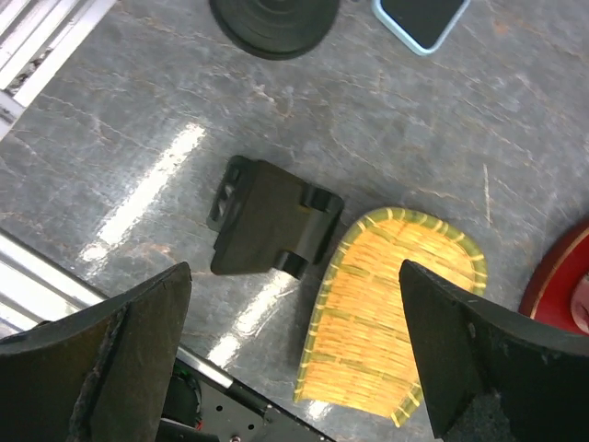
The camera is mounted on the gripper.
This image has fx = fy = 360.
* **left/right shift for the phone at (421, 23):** 11.3cm to the right
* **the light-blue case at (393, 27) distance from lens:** 32.1cm
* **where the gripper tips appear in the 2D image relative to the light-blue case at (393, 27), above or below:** below
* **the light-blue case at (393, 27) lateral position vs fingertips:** 8.6cm to the right
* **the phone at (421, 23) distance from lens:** 32.3cm
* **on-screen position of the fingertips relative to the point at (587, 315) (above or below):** above
